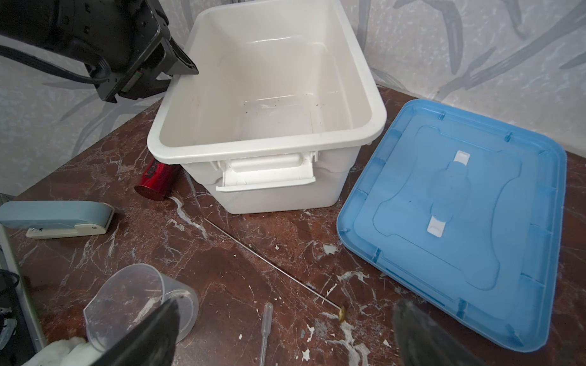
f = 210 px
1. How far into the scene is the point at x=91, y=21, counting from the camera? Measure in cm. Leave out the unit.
16.7
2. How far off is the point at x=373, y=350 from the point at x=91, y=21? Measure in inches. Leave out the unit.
16.0
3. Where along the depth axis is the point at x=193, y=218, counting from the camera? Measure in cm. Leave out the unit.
35.7
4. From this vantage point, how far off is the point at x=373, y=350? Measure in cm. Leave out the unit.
25.2
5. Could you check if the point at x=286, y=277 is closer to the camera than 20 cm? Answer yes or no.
No
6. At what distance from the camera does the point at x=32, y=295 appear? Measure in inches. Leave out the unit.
12.1
